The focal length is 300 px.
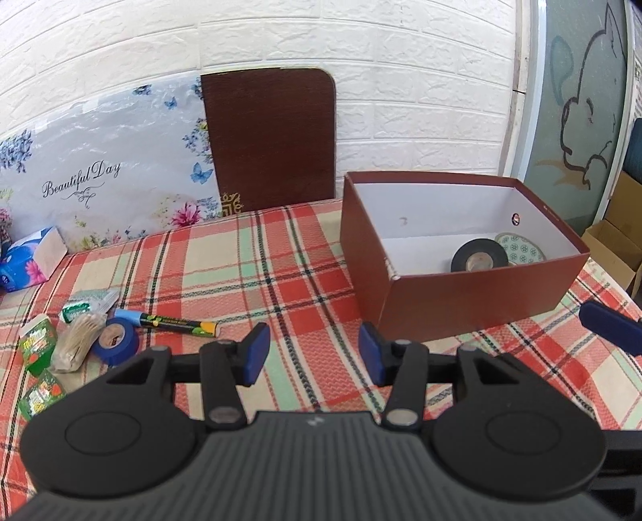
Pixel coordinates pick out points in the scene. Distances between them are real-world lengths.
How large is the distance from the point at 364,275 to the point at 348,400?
0.122 metres

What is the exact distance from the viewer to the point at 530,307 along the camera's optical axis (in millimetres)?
283

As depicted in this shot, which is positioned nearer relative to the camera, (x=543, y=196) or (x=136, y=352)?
(x=136, y=352)

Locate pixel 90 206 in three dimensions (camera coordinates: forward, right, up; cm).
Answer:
(40.1, -37.8, 8.9)

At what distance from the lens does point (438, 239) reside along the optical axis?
42.1 centimetres

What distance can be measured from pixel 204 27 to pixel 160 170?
239mm

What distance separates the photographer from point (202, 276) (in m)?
0.368

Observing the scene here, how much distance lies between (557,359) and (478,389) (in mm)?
306

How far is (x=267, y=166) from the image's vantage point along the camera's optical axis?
0.471 metres

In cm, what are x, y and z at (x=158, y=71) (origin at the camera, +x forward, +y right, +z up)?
(34.5, -23.5, 28.6)

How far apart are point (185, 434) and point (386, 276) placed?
0.196 m

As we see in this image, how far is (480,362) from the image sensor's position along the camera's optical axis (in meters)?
0.080

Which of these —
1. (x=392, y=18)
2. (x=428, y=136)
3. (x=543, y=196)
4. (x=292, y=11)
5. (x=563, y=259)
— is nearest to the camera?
(x=563, y=259)

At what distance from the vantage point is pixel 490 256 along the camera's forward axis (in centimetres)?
31.8

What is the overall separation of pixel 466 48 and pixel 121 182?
2.302ft

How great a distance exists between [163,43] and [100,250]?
13.97 inches

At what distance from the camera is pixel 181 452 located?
1.83 inches

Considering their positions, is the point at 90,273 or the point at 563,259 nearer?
the point at 563,259

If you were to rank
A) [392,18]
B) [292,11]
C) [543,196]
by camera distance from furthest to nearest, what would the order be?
[543,196] > [392,18] > [292,11]

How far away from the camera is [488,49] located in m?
0.453

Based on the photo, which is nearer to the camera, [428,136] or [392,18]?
[392,18]

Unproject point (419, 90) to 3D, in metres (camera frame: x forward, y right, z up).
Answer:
(0.484, 0.204, 0.324)

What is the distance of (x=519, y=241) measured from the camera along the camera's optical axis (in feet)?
1.180
